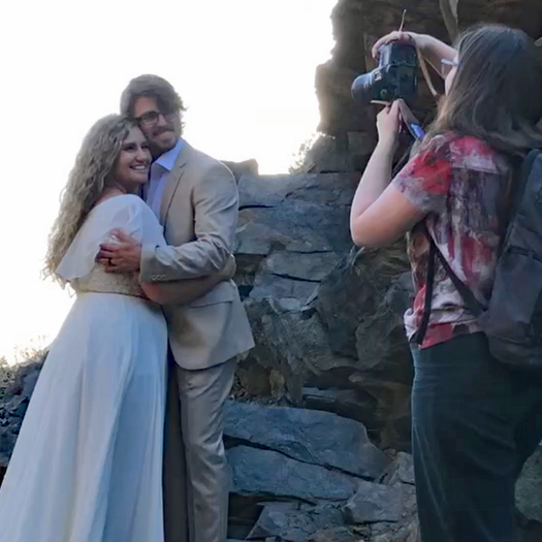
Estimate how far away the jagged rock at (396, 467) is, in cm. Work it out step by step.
Edge pixels: (397, 452), (397, 484)
True span ≈ 18.5 cm
Apparent span = 484 - 452 = 32 px
Focal length ≈ 850 px
Distance = focal length * true span / apparent span = 850 * 18.5 / 32 = 491.4 cm
